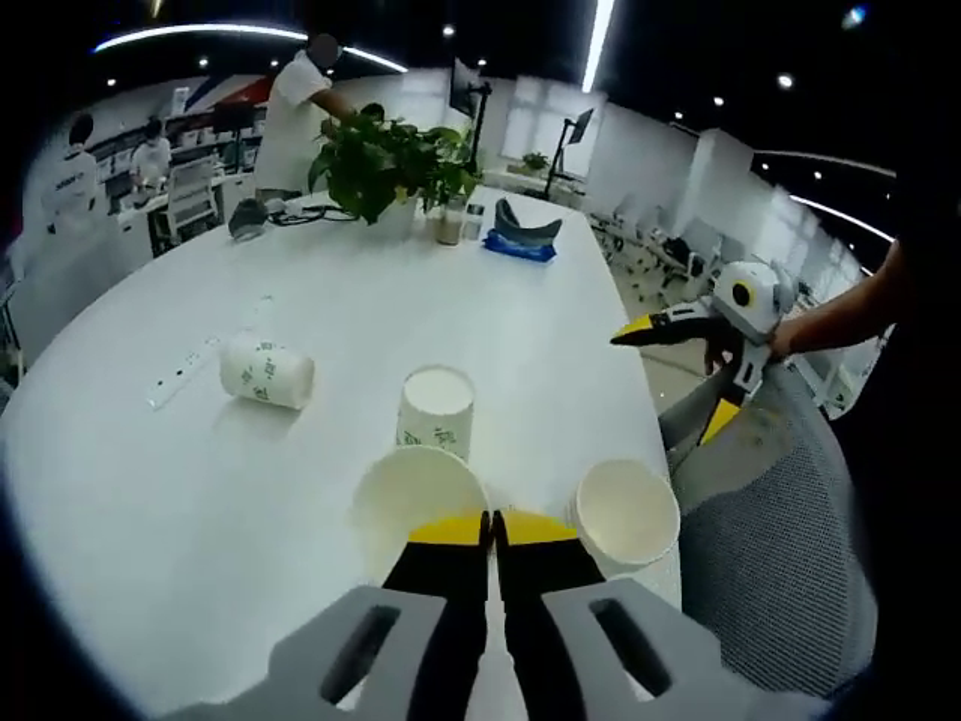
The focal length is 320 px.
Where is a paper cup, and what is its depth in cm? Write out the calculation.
Position in the image: (436, 416)
Endpoints: (401, 404), (471, 416)
Size in pixels = sqrt((471 - 401)^2 + (416 - 404)^2) = 71 px
Real size: about 5.0 cm
Distance from the camera = focal length * real size / size in pixels = 320 * 5.0 / 71 = 22.5 cm
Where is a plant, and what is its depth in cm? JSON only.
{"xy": [379, 161], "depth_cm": 51.0}
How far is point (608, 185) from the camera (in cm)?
457.7
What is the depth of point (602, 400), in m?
0.385
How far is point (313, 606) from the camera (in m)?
0.147
